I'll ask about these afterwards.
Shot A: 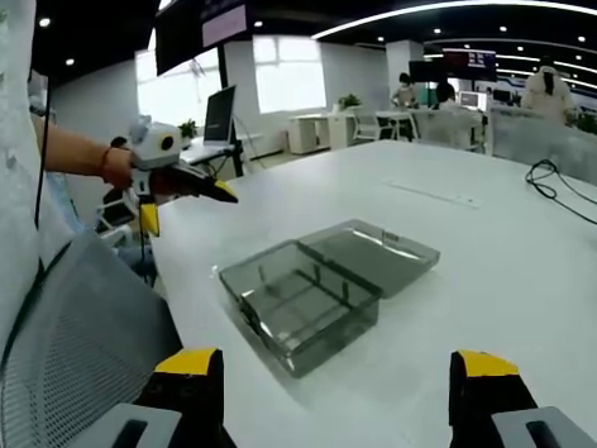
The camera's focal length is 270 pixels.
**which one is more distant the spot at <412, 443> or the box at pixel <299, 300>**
the box at pixel <299, 300>

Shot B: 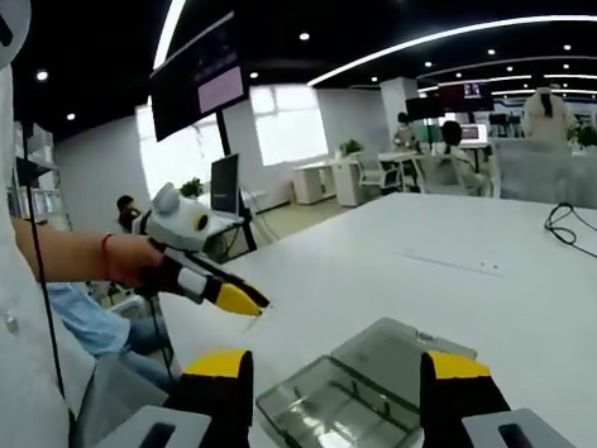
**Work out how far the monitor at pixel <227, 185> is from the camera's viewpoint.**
approximately 103.2 centimetres

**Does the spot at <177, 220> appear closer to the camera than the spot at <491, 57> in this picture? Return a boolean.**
true

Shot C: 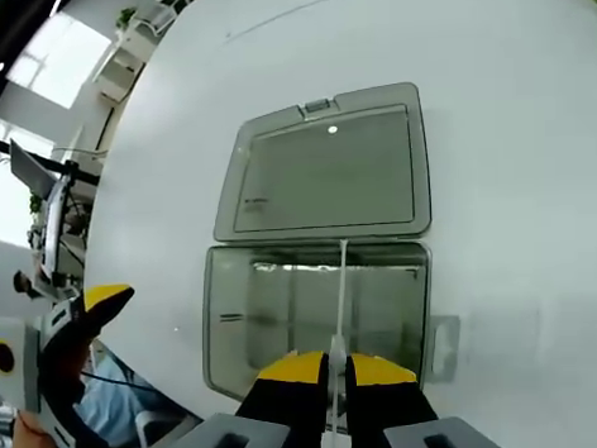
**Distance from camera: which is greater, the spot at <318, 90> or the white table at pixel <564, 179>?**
the spot at <318, 90>

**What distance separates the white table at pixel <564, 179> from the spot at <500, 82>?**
approximately 9.8 centimetres

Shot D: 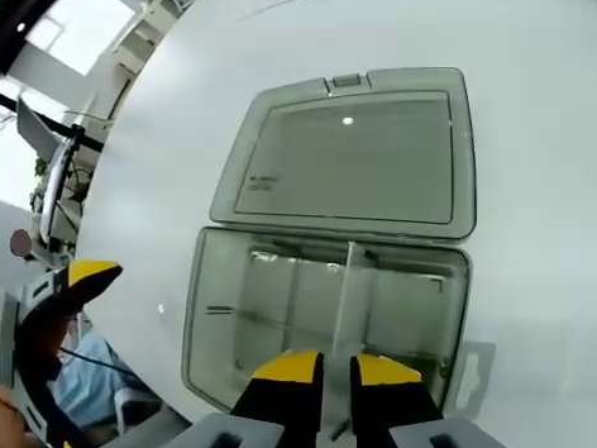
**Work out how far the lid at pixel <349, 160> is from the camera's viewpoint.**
approximately 15.6 centimetres

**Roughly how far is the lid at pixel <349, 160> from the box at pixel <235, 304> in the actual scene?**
approximately 13.4 centimetres

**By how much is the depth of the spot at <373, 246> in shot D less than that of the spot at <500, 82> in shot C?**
3.0 centimetres

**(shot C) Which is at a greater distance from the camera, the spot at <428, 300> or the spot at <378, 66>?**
the spot at <378, 66>

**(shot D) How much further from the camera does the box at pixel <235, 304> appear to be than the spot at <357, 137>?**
approximately 3.8 centimetres

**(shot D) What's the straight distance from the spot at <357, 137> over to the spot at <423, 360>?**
approximately 14.1 centimetres

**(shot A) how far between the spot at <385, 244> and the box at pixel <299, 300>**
approximately 14.5 centimetres

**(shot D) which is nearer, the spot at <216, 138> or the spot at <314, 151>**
the spot at <314, 151>

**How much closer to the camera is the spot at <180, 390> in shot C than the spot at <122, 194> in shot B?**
384.9 centimetres

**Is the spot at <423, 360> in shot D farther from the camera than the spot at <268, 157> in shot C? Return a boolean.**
false

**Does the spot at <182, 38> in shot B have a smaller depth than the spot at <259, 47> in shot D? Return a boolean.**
false

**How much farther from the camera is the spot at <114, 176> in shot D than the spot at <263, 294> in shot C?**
21.9 centimetres

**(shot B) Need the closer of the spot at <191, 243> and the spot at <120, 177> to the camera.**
the spot at <191, 243>

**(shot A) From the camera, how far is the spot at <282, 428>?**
approximately 17.3 centimetres

